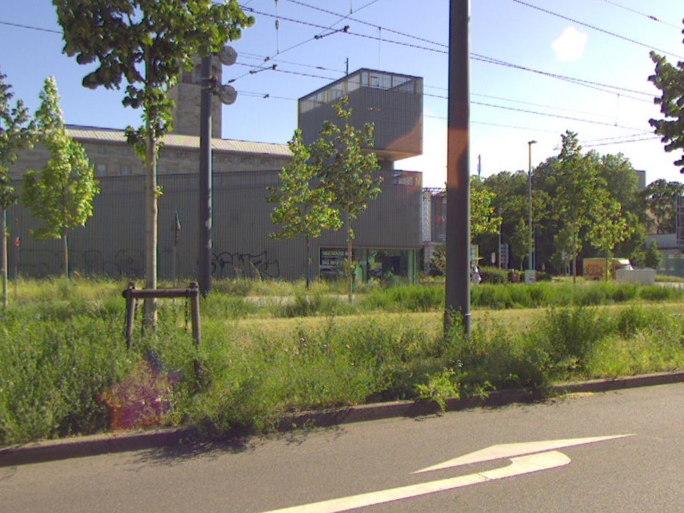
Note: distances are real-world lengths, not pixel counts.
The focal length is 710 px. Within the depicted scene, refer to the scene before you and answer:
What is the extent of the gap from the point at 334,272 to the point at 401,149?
40.2ft

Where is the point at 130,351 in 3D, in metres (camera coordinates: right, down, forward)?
(-1.77, 0.76, 5.87)

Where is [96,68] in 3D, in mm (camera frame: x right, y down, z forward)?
(-2282, -1669, 6520)

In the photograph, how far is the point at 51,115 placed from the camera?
30151mm

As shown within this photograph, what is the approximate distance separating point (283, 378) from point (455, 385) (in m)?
1.75

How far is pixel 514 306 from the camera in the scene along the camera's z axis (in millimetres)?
19572

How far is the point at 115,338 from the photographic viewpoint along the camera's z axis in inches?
242

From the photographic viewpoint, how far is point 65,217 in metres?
36.4

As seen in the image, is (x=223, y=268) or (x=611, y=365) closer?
(x=611, y=365)

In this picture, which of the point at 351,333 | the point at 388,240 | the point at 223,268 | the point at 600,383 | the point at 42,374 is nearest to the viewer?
the point at 42,374

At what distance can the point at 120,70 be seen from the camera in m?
6.49

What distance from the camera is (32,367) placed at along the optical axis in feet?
19.0

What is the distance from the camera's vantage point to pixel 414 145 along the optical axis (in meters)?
47.0

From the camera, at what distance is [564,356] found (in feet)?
26.0

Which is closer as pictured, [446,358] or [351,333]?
[446,358]

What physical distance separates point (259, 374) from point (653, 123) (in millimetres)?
9486

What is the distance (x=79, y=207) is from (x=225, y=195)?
11411mm

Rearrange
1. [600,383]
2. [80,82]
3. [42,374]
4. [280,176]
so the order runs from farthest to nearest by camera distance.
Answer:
1. [280,176]
2. [600,383]
3. [80,82]
4. [42,374]

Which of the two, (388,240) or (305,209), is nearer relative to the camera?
(305,209)

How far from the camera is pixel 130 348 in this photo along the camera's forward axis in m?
6.22

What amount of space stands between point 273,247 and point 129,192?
893 cm

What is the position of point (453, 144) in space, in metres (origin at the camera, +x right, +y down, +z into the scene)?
(1.62, -1.57, 10.45)

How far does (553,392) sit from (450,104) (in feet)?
14.9
